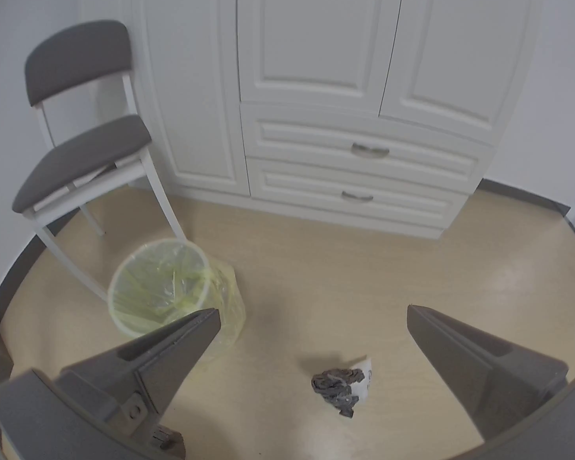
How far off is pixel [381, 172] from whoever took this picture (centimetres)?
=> 58
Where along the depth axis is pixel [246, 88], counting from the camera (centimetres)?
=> 50
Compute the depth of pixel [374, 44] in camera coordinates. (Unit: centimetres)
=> 34
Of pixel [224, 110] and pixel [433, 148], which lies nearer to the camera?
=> pixel [433, 148]
